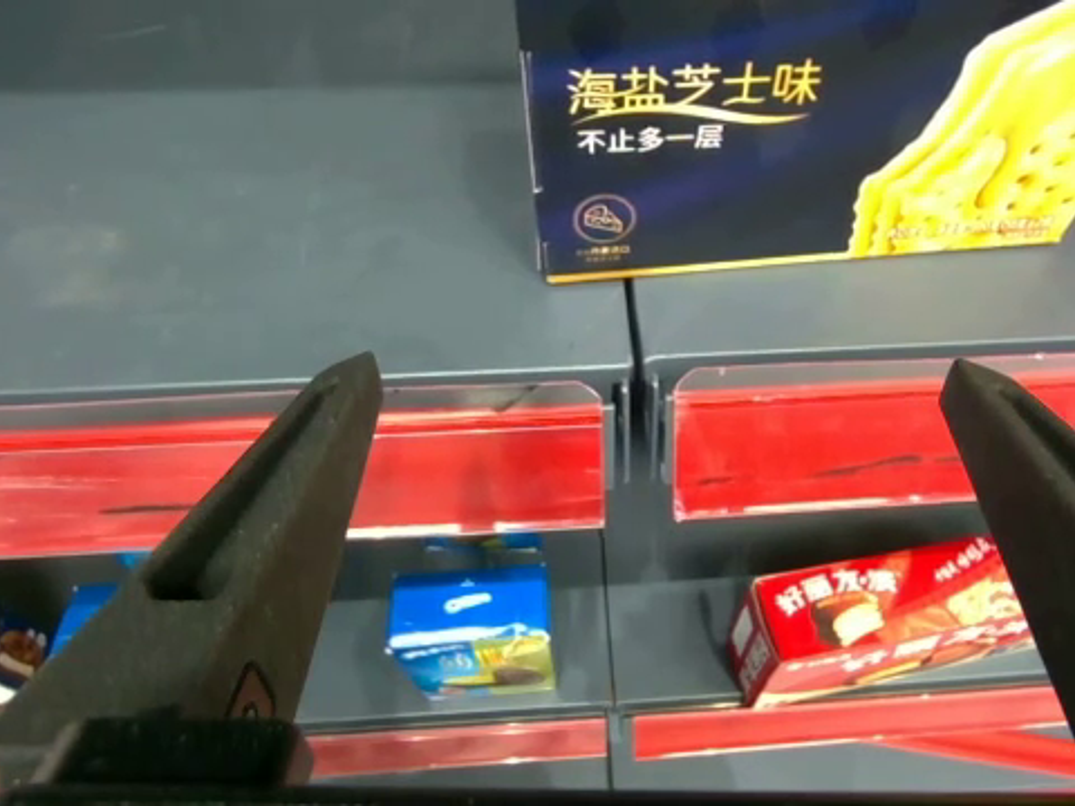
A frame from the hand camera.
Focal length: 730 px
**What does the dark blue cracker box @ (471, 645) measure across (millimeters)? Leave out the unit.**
96

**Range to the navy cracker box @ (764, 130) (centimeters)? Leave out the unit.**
17.8

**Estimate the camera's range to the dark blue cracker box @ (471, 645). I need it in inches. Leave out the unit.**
17.3

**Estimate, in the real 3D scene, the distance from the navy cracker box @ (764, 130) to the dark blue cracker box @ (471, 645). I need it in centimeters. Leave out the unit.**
36.0

